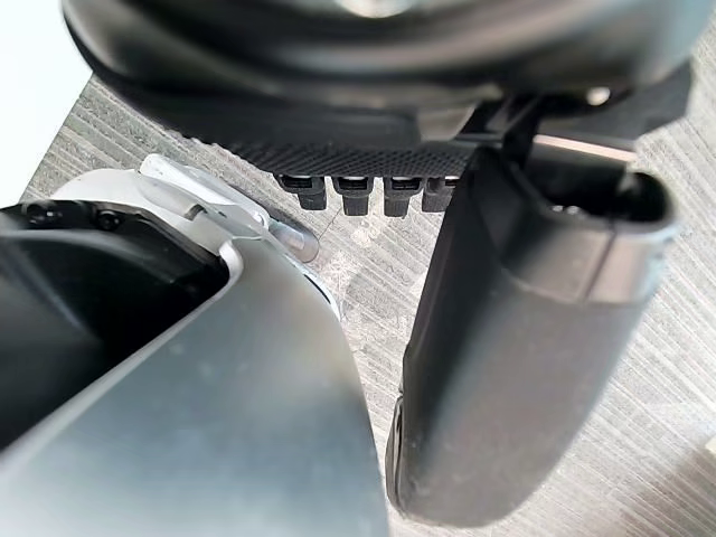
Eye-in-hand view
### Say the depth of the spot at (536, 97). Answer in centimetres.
4.5 centimetres

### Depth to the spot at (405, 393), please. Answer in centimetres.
8.1 centimetres

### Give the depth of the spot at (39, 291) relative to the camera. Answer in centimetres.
10.0 centimetres

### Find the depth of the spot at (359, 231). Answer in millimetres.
625 millimetres

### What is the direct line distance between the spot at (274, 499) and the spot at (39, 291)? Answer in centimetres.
9.8 centimetres

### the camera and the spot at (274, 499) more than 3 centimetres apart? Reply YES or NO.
YES

